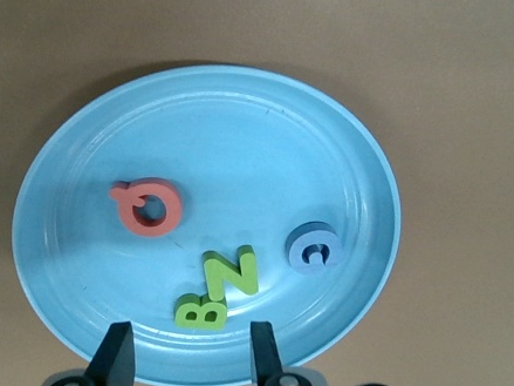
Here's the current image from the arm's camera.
What's the left-right and up-down distance between where the gripper is pointing and the blue plate at (262,156)?
a: 1.3 inches right; 2.5 inches down b: 1.3 inches left; 2.5 inches down c: 1.3 inches left; 2.5 inches up d: 1.3 inches right; 2.5 inches up
=> d
Determine the axial distance between the fingertips and the blue plate at (262,156).
a: 3.1 inches b: 6.1 inches
=> a
